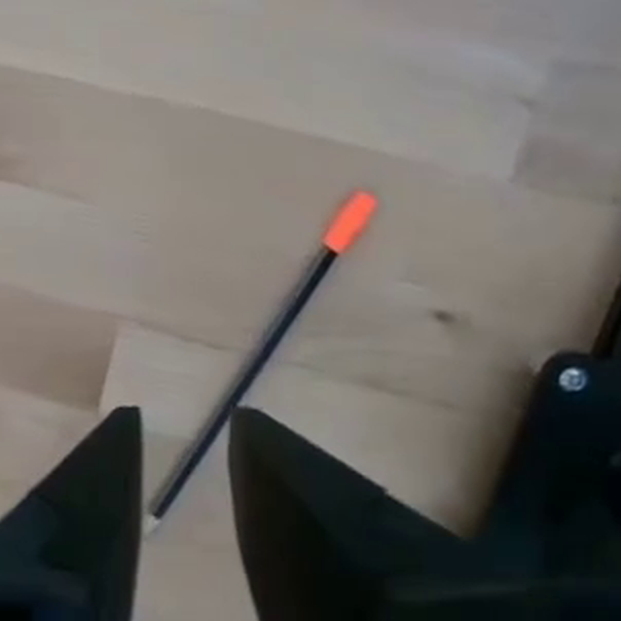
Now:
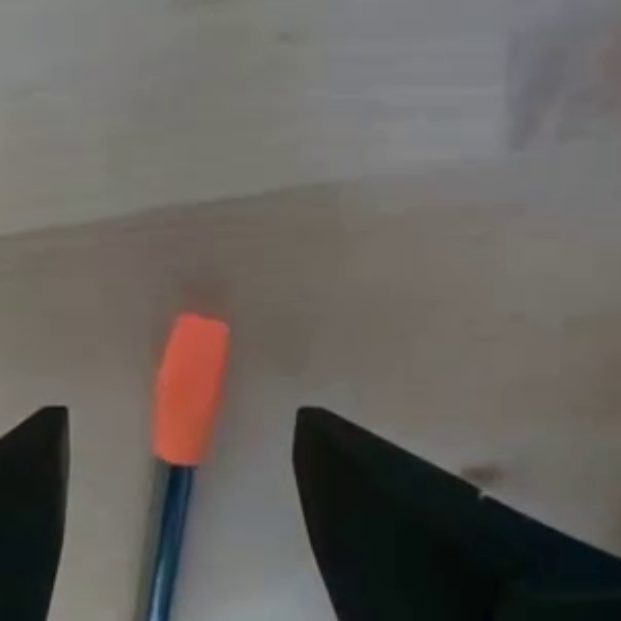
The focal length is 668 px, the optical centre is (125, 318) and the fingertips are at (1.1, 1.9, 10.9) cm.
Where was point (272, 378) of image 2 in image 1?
[387, 228]
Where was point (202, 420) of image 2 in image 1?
[352, 233]
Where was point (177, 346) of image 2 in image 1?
[355, 198]
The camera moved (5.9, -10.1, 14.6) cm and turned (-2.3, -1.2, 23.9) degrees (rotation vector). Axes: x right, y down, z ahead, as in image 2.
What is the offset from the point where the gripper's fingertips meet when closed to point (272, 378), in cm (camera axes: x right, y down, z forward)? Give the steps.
Same point in image 1: (387, 228)
Lens distortion: small
Without the rotation = (387, 228) rotated by (2.3, 1.2, -23.9) degrees = (340, 97)
Shift in y = 97 - 378 = -281 px
Pixels from centre = 97 - 318 = -221 px
Depth = (focal length * move down - pixels from centre * move ahead) / shift = (668 * (-10.1) - (-221) * 14.6) / (-281) = (-6746.8 - (-3226.6)) / (-281) = -3520.2 / (-281) = 12.5 cm
Right of the camera = (x - centre x) * depth / focal length = (272 - 125) * 12.5 / 668 = 2.8 cm
Down from the camera = (y - centre y) * depth / focal length = (378 - 318) * 12.5 / 668 = 1.1 cm
From the fingertips = (right, down, depth) - fingertips = (2.8, 1.1, 12.5) - (1.1, 1.9, 10.9) = (1.7, -0.8, 1.6) cm
Between the fingers? no
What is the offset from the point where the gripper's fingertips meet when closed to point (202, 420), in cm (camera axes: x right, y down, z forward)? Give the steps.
Same point in image 1: (352, 233)
Lens distortion: small
Without the rotation = (352, 233) rotated by (2.3, 1.2, -23.9) degrees = (309, 117)
Shift in y = 117 - 420 = -303 px
Pixels from centre = 117 - 318 = -201 px
Depth = (focal length * move down - pixels from centre * move ahead) / shift = (668 * (-10.1) - (-201) * 14.6) / (-303) = (-6746.8 - (-2934.6)) / (-303) = -3812.2 / (-303) = 12.6 cm
Right of the camera = (x - centre x) * depth / focal length = (202 - 125) * 12.6 / 668 = 1.5 cm
Down from the camera = (y - centre y) * depth / focal length = (420 - 318) * 12.6 / 668 = 1.9 cm
From the fingertips = (right, down, depth) - fingertips = (1.5, 1.9, 12.6) - (1.1, 1.9, 10.9) = (0.4, 0.0, 1.7) cm
Between the fingers? no
